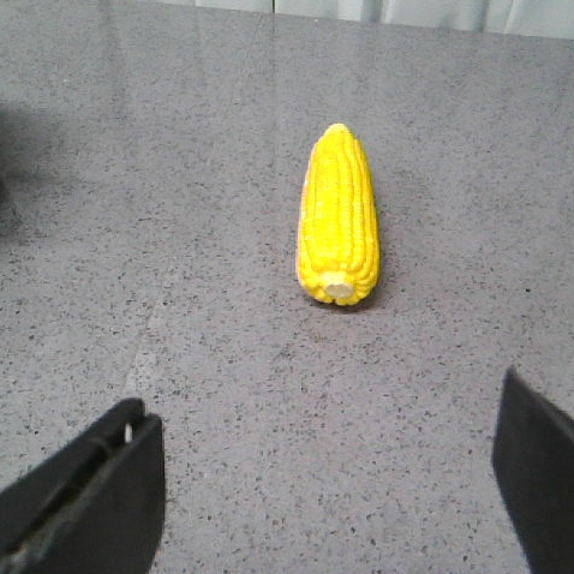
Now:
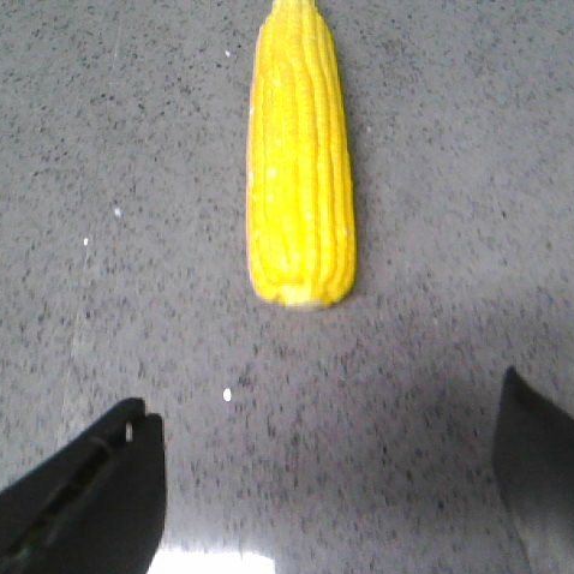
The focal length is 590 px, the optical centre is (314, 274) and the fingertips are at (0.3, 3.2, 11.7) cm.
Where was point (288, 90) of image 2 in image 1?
[334, 165]
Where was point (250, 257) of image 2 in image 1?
[299, 257]
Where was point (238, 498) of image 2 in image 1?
[273, 432]
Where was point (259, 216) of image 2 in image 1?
[309, 228]
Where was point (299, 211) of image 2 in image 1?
[339, 222]
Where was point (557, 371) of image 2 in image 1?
[542, 369]
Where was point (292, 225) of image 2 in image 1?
[334, 229]
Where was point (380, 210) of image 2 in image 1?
[395, 259]
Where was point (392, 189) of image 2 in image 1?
[405, 248]
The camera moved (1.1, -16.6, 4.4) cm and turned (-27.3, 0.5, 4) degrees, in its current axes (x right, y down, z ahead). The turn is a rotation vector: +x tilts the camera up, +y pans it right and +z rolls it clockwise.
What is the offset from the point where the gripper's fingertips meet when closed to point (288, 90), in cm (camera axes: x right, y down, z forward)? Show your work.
Match in image 1: (334, 165)
Lens distortion: small
Without the rotation = (334, 165) rotated by (27.3, -0.5, -4) degrees = (312, -184)
Shift in y = -184 - 90 = -274 px
Pixels from centre = -184 - 274 = -458 px
Depth = (focal length * move down - pixels from centre * move ahead) / shift = (590 * (-16.6) - (-458) * 4.4) / (-274) = (-9794 - (-2015.2)) / (-274) = -7778.8 / (-274) = 28.4 cm
Right of the camera = (x - centre x) * depth / focal length = (288 - 314) * 28.4 / 590 = -1.3 cm
Down from the camera = (y - centre y) * depth / focal length = (90 - 274) * 28.4 / 590 = -8.9 cm
Offset = (right, down, depth) - fingertips = (-1.3, -8.9, 28.4) - (0.3, 3.2, 11.7) = (-1.6, -12.1, 16.7) cm
Between the fingers? no
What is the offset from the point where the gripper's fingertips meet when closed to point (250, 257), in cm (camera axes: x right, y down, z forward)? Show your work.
Match in image 1: (299, 257)
Lens distortion: small
Without the rotation = (299, 257) rotated by (27.3, -0.5, -4) degrees = (279, -51)
Shift in y = -51 - 257 = -308 px
Pixels from centre = -51 - 274 = -325 px
Depth = (focal length * move down - pixels from centre * move ahead) / shift = (590 * (-16.6) - (-325) * 4.4) / (-308) = (-9794 - (-1430)) / (-308) = -8364 / (-308) = 27.2 cm
Right of the camera = (x - centre x) * depth / focal length = (250 - 314) * 27.2 / 590 = -3.0 cm
Down from the camera = (y - centre y) * depth / focal length = (257 - 274) * 27.2 / 590 = -0.8 cm
Offset = (right, down, depth) - fingertips = (-3.0, -0.8, 27.2) - (0.3, 3.2, 11.7) = (-3.3, -4.0, 15.5) cm
Between the fingers? no
